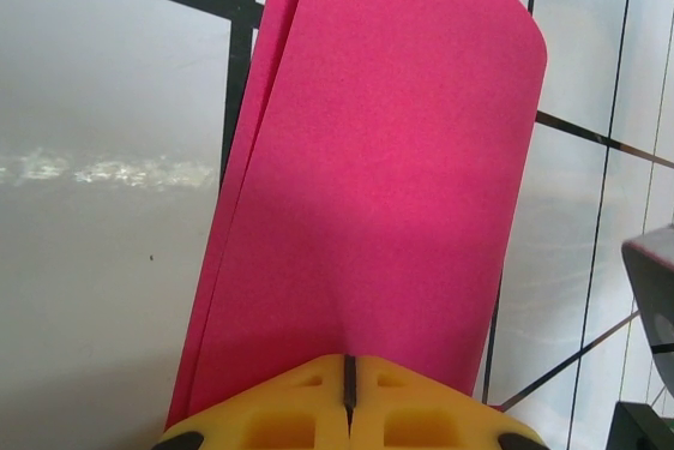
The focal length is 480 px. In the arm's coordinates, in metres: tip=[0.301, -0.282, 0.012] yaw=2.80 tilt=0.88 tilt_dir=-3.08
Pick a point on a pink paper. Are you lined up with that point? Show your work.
Pink paper: pixel (367, 239)
Where the gripper would land, going straight down: (334, 372)
Offset right in the picture ≈ 0.009 m
Offset up in the picture ≈ 0.026 m
Picture right, in the arm's axes = (cos(yaw), sin(yaw)) = (cos(2.80), sin(2.80)) = (-0.942, 0.335)
Picture up, in the arm's axes = (-sin(yaw), cos(yaw)) = (-0.335, -0.942)
Move = offset right × picture right + offset up × picture up = 0.009 × (-0.942, 0.335) + 0.026 × (-0.335, -0.942) = (-0.017, -0.021) m
New position = tip + move = (0.301, -0.282) + (-0.017, -0.021) = (0.284, -0.303) m
Distance to move = √((-0.017)² + (-0.021)²) = 0.027 m
Lined up (within 0.02 m)? 0.027 ≥ 0.02, so no
